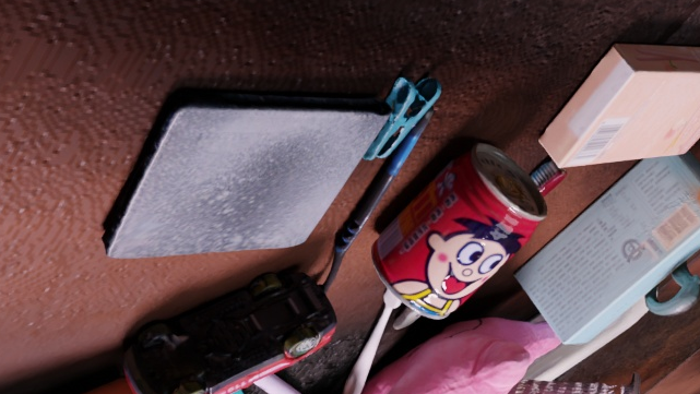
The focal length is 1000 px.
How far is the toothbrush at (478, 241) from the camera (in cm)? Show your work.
Opposite edges: (412, 311), (557, 167)
Actual size across the view: about 14.6 cm
Apparent size = sqrt((557 - 412)^2 + (311 - 167)^2) = 204 px
Distance from the camera = focal length * actual size / apparent size = 1000 * 14.6 / 204 = 71.6 cm
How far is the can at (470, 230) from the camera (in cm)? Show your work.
Opposite edges: (394, 296), (522, 169)
Actual size across the view: about 10.8 cm
Apparent size = sqrt((522 - 394)^2 + (296 - 169)^2) = 180 px
Distance from the camera = focal length * actual size / apparent size = 1000 * 10.8 / 180 = 60.0 cm
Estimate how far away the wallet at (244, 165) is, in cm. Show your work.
Opposite edges: (108, 256), (387, 108)
Actual size across the view: about 14.9 cm
Apparent size = sqrt((387 - 108)^2 + (256 - 108)^2) = 316 px
Distance from the camera = focal length * actual size / apparent size = 1000 * 14.9 / 316 = 47.2 cm
